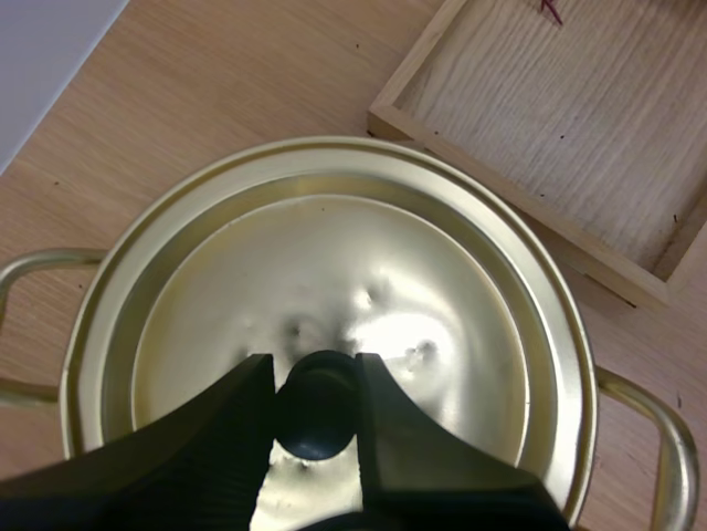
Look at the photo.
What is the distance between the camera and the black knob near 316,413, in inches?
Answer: about 4.7 inches
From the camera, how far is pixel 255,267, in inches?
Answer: about 5.8 inches
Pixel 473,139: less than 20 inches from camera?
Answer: yes
